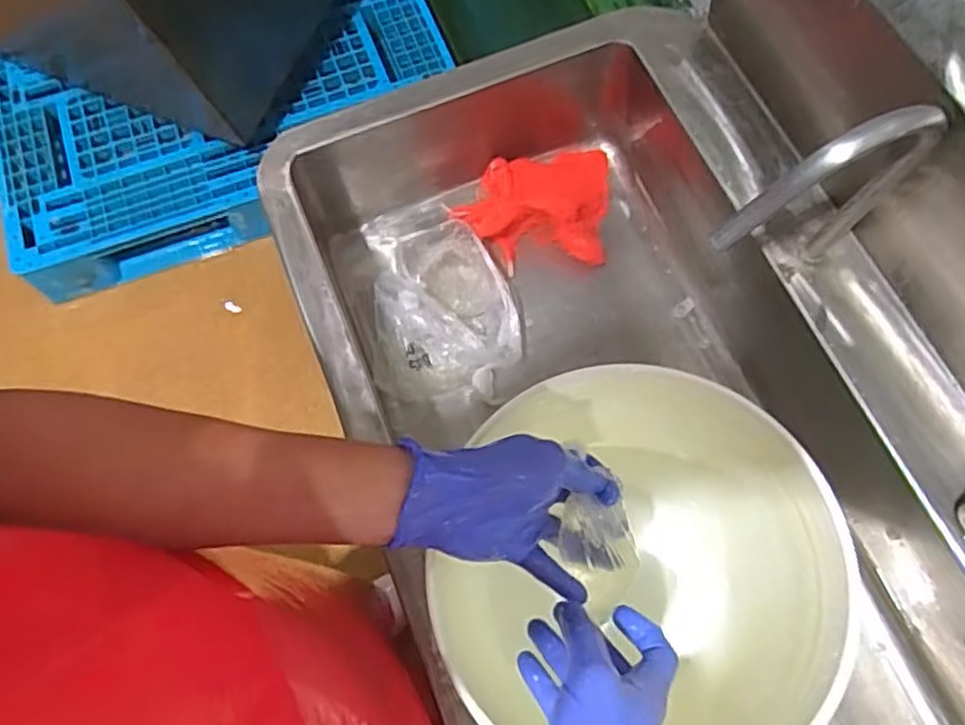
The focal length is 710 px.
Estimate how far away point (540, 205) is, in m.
0.889
